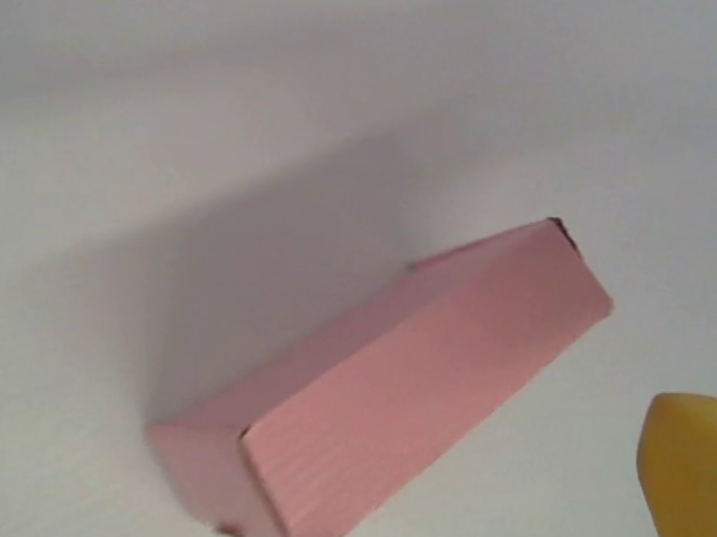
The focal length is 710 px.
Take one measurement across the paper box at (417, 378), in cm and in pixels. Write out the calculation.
True span ≈ 17.5 cm
Edge pixels: (196, 517), (589, 272)
Apparent span = √((589 − 196)² + (517 − 272)²) = 463 px
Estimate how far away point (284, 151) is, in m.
0.353
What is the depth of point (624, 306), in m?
0.413
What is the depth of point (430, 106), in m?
0.402
